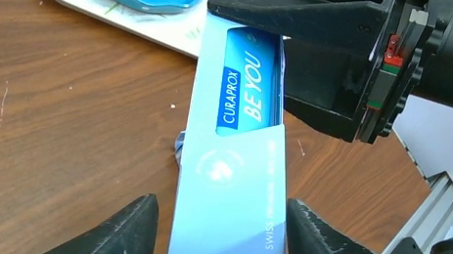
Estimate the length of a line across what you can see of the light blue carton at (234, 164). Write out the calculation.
Real size ≈ 3.7 cm
Edges: (179, 160), (285, 168)
Apparent size = √((285 - 179)² + (168 - 160)²) = 106 px
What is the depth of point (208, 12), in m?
0.178
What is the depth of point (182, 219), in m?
0.123
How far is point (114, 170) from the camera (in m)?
0.352
